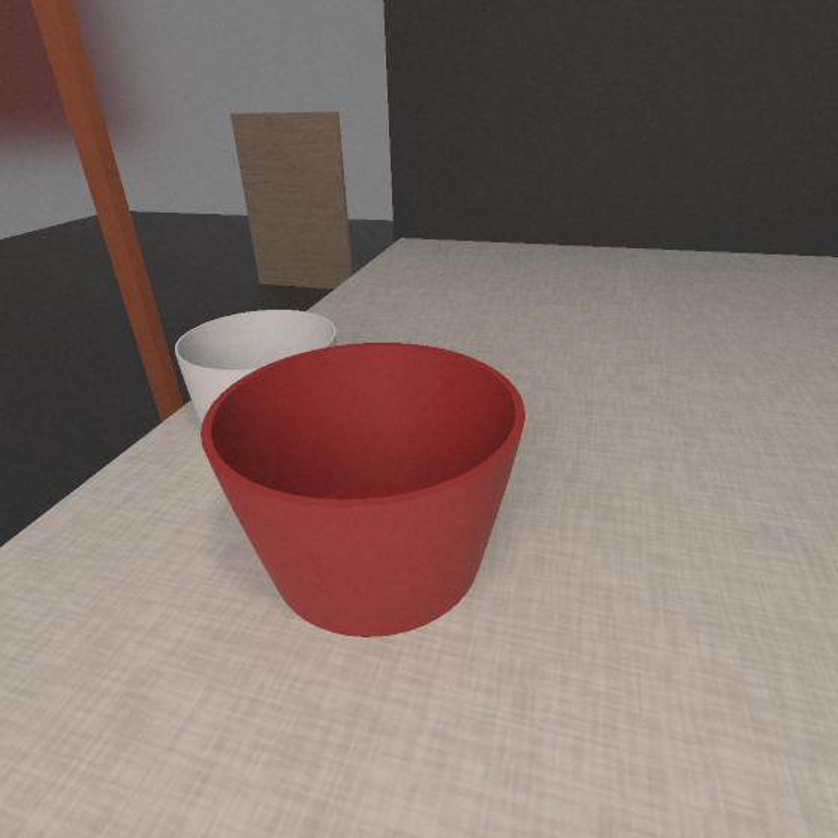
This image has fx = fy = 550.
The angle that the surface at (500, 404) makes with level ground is 82 degrees.
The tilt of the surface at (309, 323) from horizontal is 87 degrees.
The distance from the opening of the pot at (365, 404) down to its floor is 8 cm.
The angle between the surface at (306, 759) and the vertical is 90 degrees.
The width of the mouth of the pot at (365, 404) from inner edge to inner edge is 13 cm.
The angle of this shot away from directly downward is 59 degrees.
